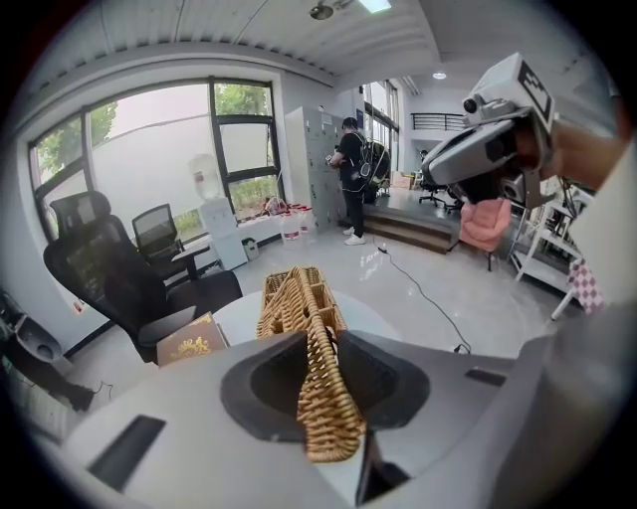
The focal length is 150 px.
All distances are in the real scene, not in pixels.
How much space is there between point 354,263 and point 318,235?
94.8 centimetres

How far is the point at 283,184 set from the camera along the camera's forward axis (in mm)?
2391

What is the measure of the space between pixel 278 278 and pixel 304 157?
207.9 centimetres

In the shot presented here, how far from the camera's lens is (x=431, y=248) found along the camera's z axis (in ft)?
5.733

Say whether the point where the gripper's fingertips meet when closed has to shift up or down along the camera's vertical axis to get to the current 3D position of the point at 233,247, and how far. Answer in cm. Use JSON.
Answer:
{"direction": "up", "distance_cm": 14.1}

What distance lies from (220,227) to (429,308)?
219.8 centimetres

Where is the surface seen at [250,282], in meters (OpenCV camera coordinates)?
(-0.756, 0.312, 1.527)

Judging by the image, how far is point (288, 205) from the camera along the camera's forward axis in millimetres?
2394

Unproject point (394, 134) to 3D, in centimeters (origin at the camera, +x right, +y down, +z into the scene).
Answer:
(272.7, -437.1, 423.3)

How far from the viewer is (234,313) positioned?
13.26 inches

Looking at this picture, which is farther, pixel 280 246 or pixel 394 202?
pixel 394 202

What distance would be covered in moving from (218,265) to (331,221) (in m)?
1.931

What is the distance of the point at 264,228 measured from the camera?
7.045ft

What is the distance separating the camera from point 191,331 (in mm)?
239

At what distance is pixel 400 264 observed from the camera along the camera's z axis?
157.4 centimetres

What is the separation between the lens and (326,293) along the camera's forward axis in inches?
11.03

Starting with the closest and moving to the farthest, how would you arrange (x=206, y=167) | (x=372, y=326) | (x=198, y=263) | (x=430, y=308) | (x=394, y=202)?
(x=372, y=326), (x=430, y=308), (x=206, y=167), (x=198, y=263), (x=394, y=202)

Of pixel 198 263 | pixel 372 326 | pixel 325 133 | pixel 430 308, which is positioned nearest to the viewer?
pixel 372 326

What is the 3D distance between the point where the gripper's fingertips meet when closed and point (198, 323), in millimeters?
326

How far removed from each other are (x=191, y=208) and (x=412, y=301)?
2811 millimetres

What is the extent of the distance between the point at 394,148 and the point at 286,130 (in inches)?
187.33

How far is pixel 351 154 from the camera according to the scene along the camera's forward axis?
1507 mm

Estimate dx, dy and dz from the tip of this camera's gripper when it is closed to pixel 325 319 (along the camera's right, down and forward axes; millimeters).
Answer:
(3, 60, 135)

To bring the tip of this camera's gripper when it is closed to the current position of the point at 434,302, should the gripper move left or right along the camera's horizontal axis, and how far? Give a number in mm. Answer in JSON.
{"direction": "right", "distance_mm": 988}

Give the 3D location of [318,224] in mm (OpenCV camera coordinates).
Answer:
(-11, -497, 2422)

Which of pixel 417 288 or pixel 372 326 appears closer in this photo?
pixel 372 326
